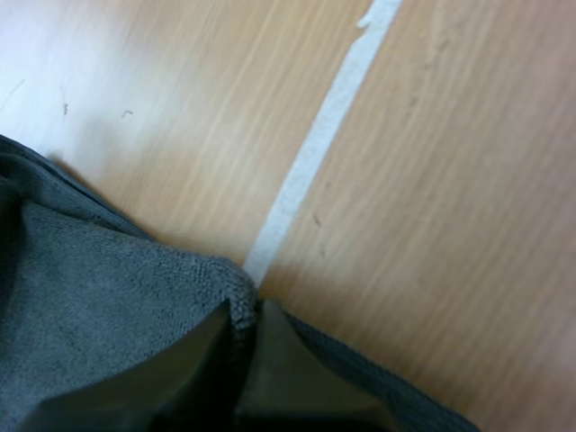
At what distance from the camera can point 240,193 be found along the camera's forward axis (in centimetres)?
15.9

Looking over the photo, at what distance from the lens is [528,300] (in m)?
0.103

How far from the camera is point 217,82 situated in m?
0.176

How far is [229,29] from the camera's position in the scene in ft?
0.581

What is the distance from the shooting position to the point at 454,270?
0.113m

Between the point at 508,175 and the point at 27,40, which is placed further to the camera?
the point at 27,40

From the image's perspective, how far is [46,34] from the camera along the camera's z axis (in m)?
0.272

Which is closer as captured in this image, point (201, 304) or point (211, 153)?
point (201, 304)

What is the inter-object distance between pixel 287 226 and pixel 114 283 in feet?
0.299

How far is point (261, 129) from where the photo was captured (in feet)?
0.519

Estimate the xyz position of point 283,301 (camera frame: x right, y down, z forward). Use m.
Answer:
(-0.003, 0.033, 0.141)

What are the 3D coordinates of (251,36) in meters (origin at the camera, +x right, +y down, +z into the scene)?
(-0.020, -0.089, 0.169)

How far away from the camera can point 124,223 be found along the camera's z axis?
0.607 ft

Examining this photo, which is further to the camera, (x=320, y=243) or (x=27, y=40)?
(x=27, y=40)

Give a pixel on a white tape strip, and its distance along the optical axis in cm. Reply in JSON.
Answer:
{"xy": [315, 153], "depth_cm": 14.3}

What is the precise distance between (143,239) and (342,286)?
0.100 meters

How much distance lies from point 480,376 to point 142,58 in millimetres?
231

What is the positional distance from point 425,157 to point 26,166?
241 millimetres
